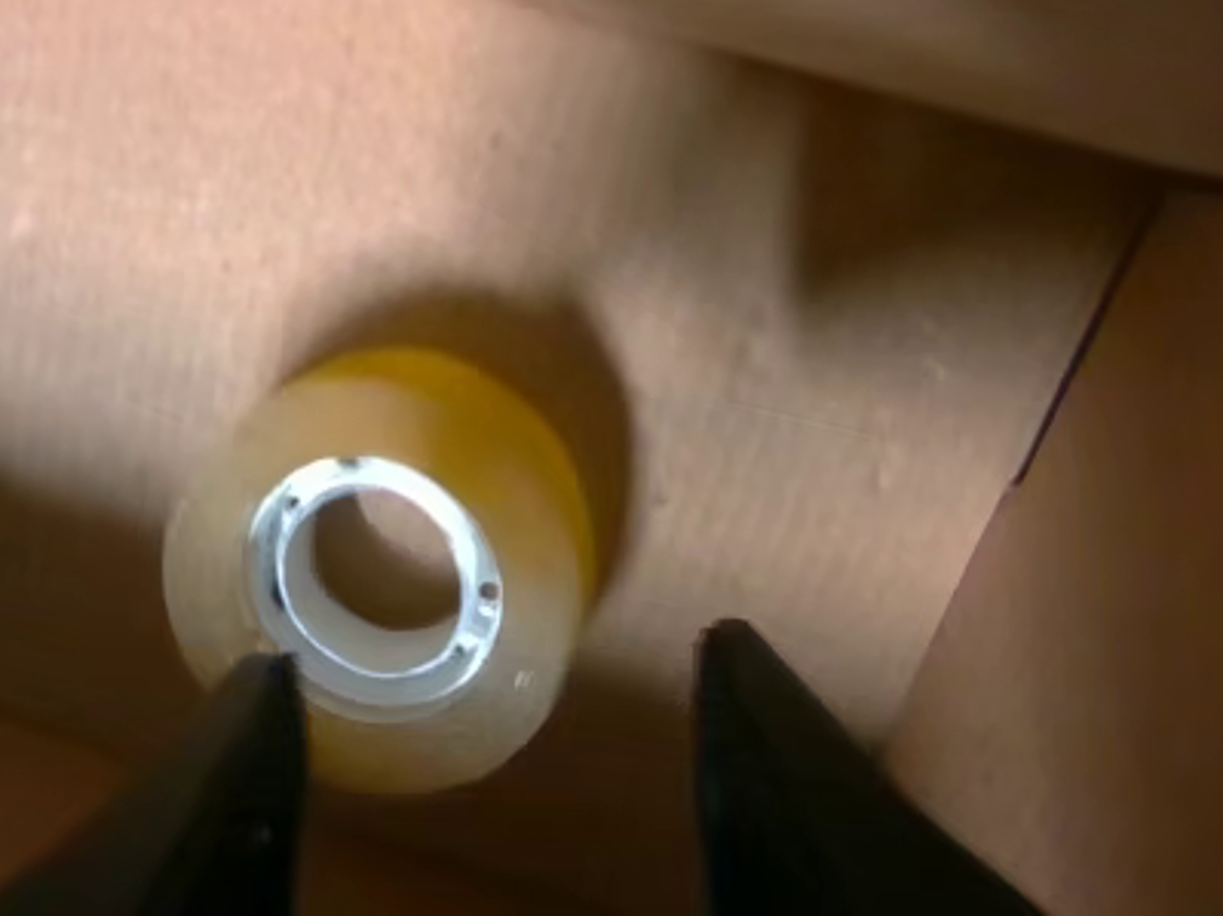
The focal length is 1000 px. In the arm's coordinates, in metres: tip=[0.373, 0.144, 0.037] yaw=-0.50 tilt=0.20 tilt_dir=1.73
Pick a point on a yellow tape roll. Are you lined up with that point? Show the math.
Yellow tape roll: at (400, 424)
Going straight down, the gripper lands at: (502, 567)
Offset right in the image ~ -0.013 m
Offset up in the image ~ 0.018 m
Image right, in the arm's axes = (cos(yaw), sin(yaw)) = (cos(-0.50), sin(-0.50)) = (0.878, -0.479)
Image up, in the arm's axes = (-sin(yaw), cos(yaw)) = (0.479, 0.878)
Move = offset right * image right + offset up * image up = -0.013 * (0.878, -0.479) + 0.018 * (0.479, 0.878) = (-0.003, 0.022) m
Goal = tip + move = (0.373, 0.144) + (-0.003, 0.022) = (0.370, 0.166) m
Length of the move = sqrt((-0.003)**2 + 0.022**2) = 0.022 m
Lined up (within 0.02 m)? 0.022 >= 0.02, so no
